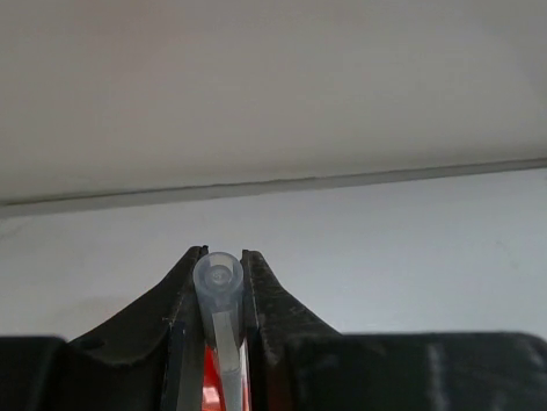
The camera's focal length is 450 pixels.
Looking at point (262, 331) and point (137, 268), the one further back is point (137, 268).
As far as I can tell, point (195, 84) is 45.0 cm from the camera.
The z-distance from the camera to point (143, 334) is 7.8 cm.
Point (37, 96) is at a depth of 41.2 cm.
